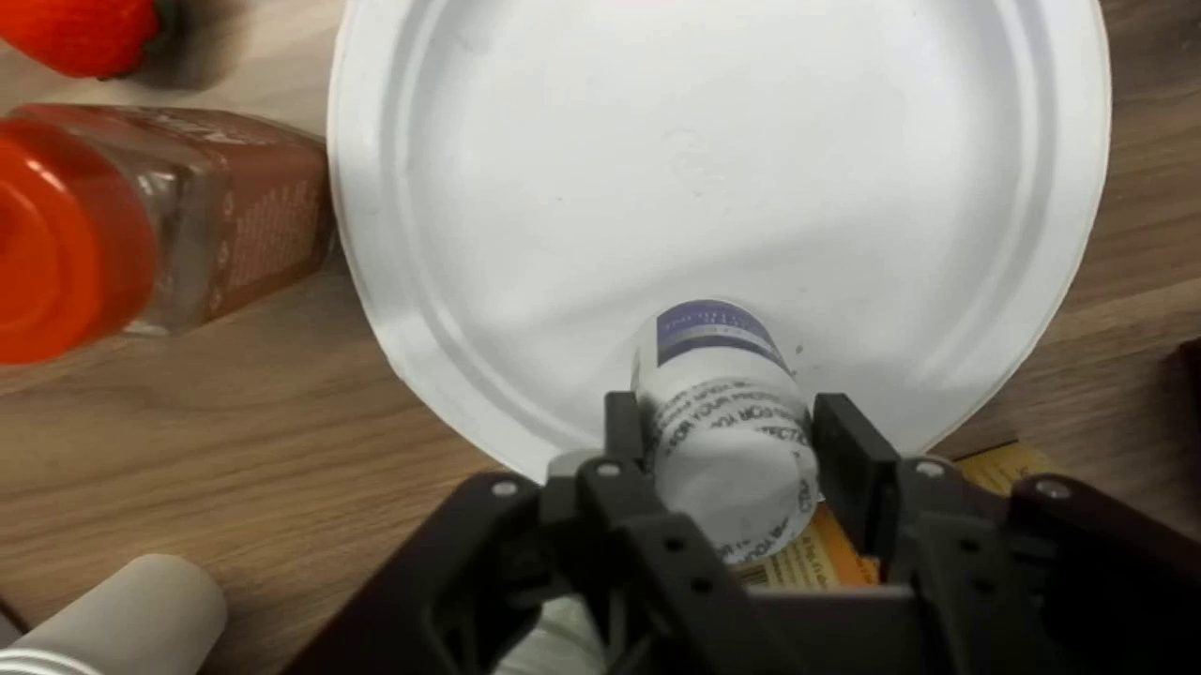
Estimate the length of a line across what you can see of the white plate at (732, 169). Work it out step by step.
Actual size ≈ 21.6 cm
Edge pixels: (342, 240), (1086, 240)
Size in the image = 1086 − 342 = 744 px
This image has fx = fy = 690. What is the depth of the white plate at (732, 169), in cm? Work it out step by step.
Depth = focal length × actual size / size in the image = 690 × 21.6 / 744 = 20.0 cm
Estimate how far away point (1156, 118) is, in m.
0.20
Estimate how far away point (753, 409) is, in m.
0.15
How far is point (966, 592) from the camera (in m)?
0.09
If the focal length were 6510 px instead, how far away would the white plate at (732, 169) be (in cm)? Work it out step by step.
Depth = focal length × actual size / size in the image = 6510 × 21.6 / 744 = 189.0 cm
